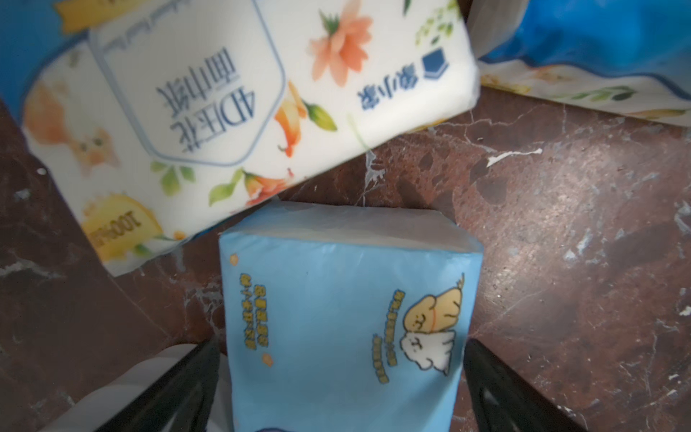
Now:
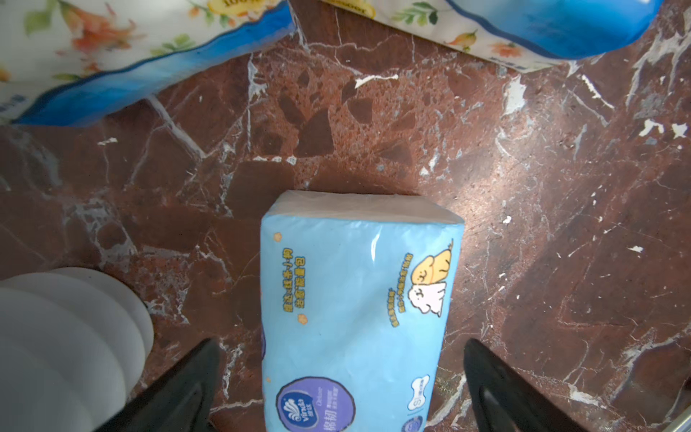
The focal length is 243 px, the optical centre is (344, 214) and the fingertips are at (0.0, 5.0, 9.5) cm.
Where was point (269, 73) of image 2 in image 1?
[388, 159]
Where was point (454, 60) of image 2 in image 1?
[620, 126]
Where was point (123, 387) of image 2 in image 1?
out of view
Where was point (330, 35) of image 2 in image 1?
[461, 114]
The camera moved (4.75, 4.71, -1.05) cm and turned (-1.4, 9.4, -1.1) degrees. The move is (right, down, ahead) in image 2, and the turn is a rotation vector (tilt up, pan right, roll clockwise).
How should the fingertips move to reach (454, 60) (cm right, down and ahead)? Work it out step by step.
Same point in image 1: (620, 126)
Lens distortion: small
Corrected for the turn = (620, 126) rotated by (1.4, -9.4, 1.1) degrees = (545, 137)
Parallax in x = 545 - 454 = 91 px
Pixels from centre = 545 - 344 = 201 px
Depth = (focal length * move right - pixels from centre * move ahead) / parallax = (243 * 4.75 - 201 * (-1.05)) / 91 = (1154.25 - (-211.05)) / 91 = 1365.3 / 91 = 15.0 cm
Right of the camera: about 6.8 cm
Down from the camera: about -9.0 cm
Offset = (right, down, depth) - fingertips = (6.8, -9.0, 15.0) - (0.0, 5.0, 9.5) = (6.8, -14.0, 5.5) cm
Would the fingertips close on that exact spot? no
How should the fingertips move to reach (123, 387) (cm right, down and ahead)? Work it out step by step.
Same point in image 1: out of view, so can't triangulate
Depth: about 14.3 cm
Right of the camera: about -13.1 cm
Down from the camera: about 9.6 cm
Offset = (right, down, depth) - fingertips = (-13.1, 9.6, 14.3) - (0.0, 5.0, 9.5) = (-13.1, 4.6, 4.8) cm
Would the fingertips close on that exact spot? no
